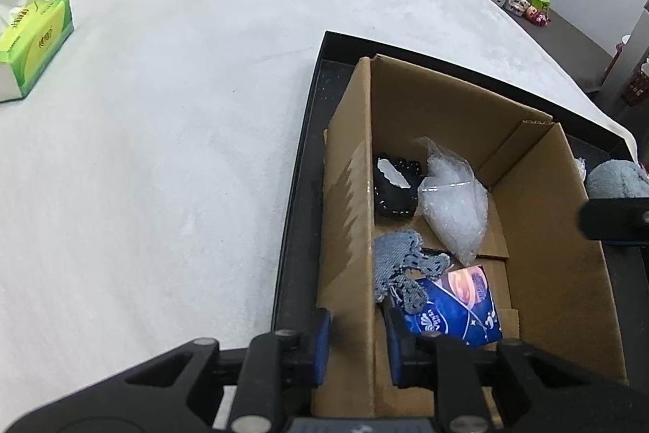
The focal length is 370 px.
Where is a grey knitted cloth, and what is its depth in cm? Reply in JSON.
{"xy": [397, 252], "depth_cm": 21.8}
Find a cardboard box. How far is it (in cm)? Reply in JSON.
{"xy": [547, 275], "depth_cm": 23.9}
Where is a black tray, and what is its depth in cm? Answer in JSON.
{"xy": [639, 270], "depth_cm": 35.0}
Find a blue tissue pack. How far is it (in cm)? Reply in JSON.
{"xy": [461, 309], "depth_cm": 21.9}
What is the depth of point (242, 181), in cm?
26.8
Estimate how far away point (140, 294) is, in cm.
20.8
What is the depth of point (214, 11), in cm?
37.8
